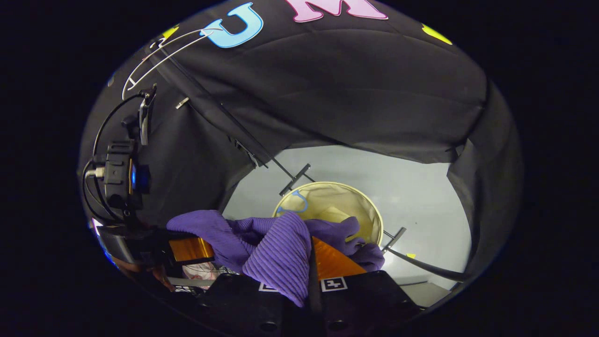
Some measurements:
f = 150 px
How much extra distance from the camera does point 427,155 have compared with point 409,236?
about 173 mm
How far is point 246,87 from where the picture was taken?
about 680 mm
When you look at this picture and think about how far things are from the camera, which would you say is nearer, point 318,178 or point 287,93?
point 287,93
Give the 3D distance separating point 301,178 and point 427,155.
about 837 mm
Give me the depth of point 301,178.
about 965 mm
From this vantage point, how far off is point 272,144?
about 1089 mm
